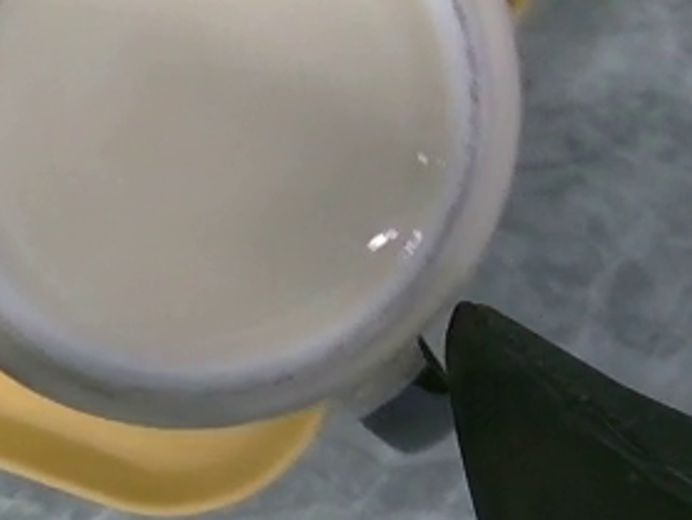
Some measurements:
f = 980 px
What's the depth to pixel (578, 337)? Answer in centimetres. 24.0 centimetres.
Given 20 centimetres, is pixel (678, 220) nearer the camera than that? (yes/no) No.
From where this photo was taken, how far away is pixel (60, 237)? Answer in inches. 4.5 inches.
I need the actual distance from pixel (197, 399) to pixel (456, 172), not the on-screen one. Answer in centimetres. 4.2 centimetres.
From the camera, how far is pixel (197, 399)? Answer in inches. 4.8 inches.
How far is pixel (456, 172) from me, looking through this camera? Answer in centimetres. 12.2 centimetres.
